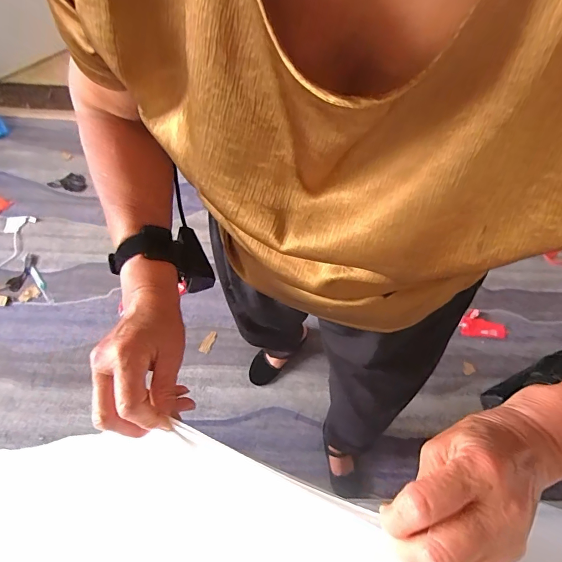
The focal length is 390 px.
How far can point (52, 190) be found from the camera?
155.5 centimetres

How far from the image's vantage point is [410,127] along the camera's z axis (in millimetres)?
203

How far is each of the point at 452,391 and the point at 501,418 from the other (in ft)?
3.549

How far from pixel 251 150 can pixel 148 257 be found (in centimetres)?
18.9

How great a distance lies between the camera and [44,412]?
113.9 cm

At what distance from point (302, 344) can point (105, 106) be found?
3.219 ft

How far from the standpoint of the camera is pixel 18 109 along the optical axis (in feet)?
5.623

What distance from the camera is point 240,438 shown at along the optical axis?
3.601ft

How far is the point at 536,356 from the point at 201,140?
135.7cm

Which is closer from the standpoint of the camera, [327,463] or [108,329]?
[327,463]

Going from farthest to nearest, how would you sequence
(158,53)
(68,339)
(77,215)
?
(77,215) > (68,339) > (158,53)

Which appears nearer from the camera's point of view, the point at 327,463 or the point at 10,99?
the point at 327,463

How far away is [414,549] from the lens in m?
0.195

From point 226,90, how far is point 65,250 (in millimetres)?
1400

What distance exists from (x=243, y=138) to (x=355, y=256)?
9.4 cm

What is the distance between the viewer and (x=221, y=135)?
0.750 feet

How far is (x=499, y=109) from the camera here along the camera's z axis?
0.172m

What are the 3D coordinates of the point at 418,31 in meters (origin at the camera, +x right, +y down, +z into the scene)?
(0.058, -0.104, 0.176)

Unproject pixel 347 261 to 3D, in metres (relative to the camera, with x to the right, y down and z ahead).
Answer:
(0.043, -0.011, 0.251)

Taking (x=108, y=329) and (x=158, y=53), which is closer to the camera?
(x=158, y=53)

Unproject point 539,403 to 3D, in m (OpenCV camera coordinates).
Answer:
(0.172, 0.083, 0.251)

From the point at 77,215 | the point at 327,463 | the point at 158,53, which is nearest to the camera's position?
the point at 158,53

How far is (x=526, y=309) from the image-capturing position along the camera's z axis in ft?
4.287
